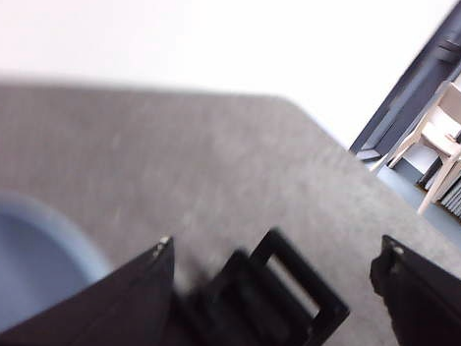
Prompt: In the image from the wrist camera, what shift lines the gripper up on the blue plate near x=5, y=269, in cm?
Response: Translate 13.7 cm left and 5.8 cm down.

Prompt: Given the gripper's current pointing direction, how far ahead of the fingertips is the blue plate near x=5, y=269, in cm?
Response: 7.7 cm along the approach axis.

